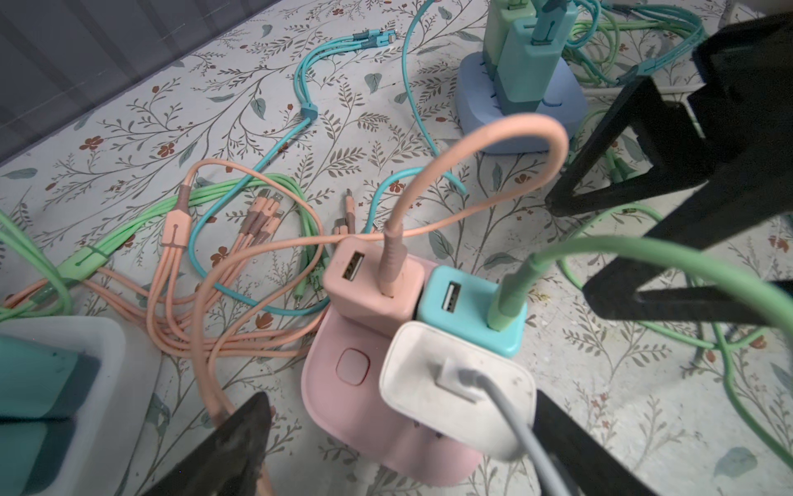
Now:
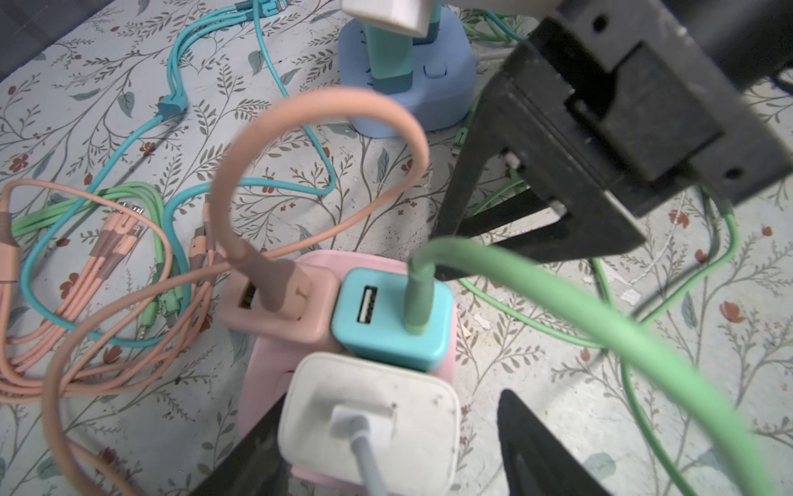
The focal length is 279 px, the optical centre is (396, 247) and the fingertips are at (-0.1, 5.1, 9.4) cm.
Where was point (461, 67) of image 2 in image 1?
[573, 99]
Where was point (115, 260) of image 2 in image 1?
[263, 238]
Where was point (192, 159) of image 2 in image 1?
[323, 158]
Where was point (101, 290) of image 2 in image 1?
[249, 263]
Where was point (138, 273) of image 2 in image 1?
[281, 251]
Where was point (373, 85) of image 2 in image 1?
[502, 108]
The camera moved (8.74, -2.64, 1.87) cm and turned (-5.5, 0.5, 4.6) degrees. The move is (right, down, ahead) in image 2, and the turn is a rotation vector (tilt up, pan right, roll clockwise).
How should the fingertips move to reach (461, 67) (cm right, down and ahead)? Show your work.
Match in image 1: (573, 99)
Lens distortion: small
With the camera's turn undone = (573, 99) rotated by (5.5, -0.5, -4.6) degrees = (566, 49)
Parallax in x = 566 - 461 = 105 px
Pixels from centre = 566 - 396 = 170 px
Depth = (focal length * move right - pixels from centre * move ahead) / parallax = (279 * 8.74 - 170 * 1.87) / 105 = (2438.46 - 317.9) / 105 = 2120.56 / 105 = 20.2 cm
Right of the camera: about 4.7 cm
Down from the camera: about -12.2 cm
Offset = (right, down, depth) - fingertips = (4.7, -12.2, 20.2) - (-0.1, 5.1, 9.4) = (4.8, -17.3, 10.8) cm
Between the fingers? no
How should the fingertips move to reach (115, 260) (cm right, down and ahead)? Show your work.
Match in image 1: (263, 238)
Lens distortion: small
With the camera's turn undone = (263, 238) rotated by (5.5, -0.5, -4.6) degrees = (258, 222)
Parallax in x = 258 - 115 = 143 px
Pixels from centre = 258 - 396 = -138 px
Depth = (focal length * move right - pixels from centre * move ahead) / parallax = (279 * 8.74 - (-138) * 1.87) / 143 = (2438.46 - (-258.06)) / 143 = 2696.52 / 143 = 18.9 cm
Right of the camera: about -19.2 cm
Down from the camera: about 0.8 cm
Offset = (right, down, depth) - fingertips = (-19.2, 0.8, 18.9) - (-0.1, 5.1, 9.4) = (-19.1, -4.3, 9.5) cm
Between the fingers? no
